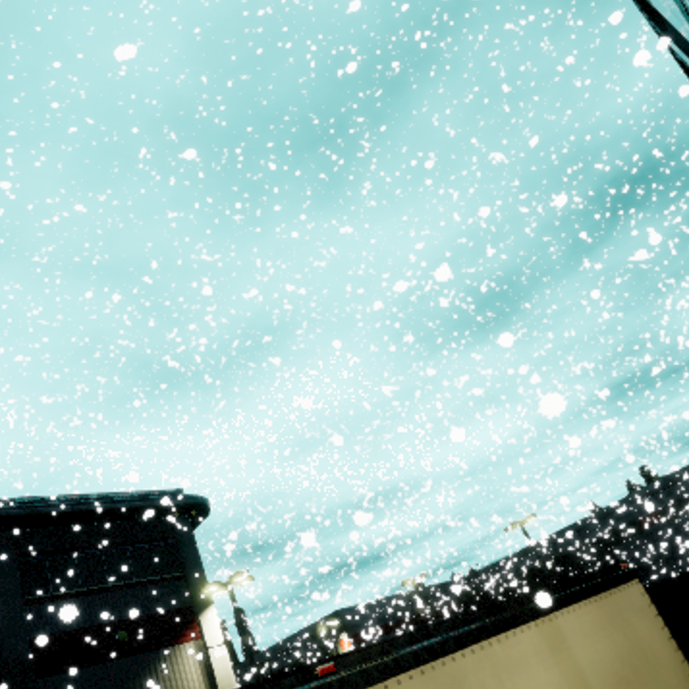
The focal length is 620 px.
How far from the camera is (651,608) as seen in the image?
643 cm

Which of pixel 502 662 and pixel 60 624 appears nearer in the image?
pixel 502 662

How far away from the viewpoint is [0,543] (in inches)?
872

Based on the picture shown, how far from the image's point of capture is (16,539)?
2279 cm

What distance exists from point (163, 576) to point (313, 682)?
25.3 meters

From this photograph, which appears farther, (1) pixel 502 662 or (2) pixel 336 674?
(1) pixel 502 662

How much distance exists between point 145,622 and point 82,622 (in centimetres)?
263

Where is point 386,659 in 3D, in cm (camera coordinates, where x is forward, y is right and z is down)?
(366, 26, 197)

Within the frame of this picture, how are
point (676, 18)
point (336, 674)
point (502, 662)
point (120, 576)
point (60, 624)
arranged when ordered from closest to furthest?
point (336, 674) < point (502, 662) < point (676, 18) < point (60, 624) < point (120, 576)

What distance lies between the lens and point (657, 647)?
6007 millimetres

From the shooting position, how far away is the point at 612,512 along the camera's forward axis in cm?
6143

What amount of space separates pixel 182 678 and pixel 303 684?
2433cm

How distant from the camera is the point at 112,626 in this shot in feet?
75.7

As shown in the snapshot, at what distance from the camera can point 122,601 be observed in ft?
78.6

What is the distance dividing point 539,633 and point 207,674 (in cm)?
2377

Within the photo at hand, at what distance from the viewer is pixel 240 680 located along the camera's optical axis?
209 feet

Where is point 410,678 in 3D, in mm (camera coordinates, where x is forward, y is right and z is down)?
(3704, 405, 2117)

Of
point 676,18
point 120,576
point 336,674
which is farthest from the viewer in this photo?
point 120,576

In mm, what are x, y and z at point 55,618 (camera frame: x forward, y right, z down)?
(21852, -11002, 10454)

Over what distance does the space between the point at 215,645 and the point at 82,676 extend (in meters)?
5.75

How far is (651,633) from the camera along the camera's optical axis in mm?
6099

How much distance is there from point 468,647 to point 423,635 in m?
0.39
